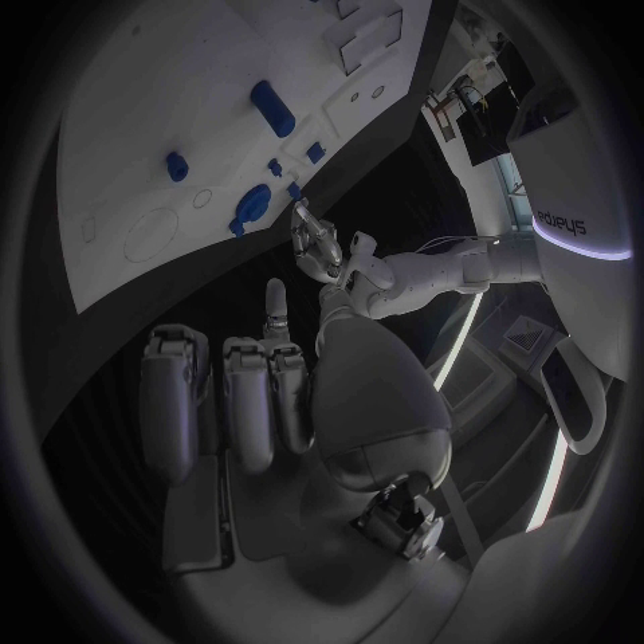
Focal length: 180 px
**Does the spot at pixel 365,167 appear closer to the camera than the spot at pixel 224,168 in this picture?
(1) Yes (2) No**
(2)

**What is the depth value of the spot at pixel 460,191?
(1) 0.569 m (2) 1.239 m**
(2)

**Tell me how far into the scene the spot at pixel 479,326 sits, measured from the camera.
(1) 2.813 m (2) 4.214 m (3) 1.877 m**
(3)

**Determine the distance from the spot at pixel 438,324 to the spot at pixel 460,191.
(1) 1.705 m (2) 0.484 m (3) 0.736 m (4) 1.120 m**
(4)

